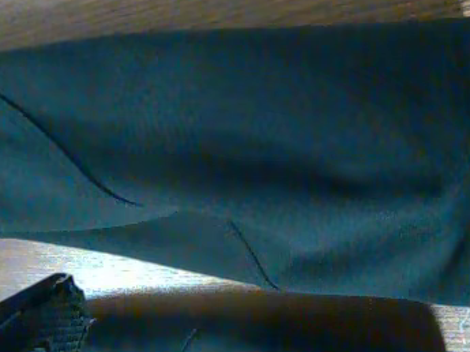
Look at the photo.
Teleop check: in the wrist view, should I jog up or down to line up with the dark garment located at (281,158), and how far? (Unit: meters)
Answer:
Up by 0.004 m.
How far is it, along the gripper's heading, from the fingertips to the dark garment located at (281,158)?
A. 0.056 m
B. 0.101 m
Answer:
A. 0.056 m
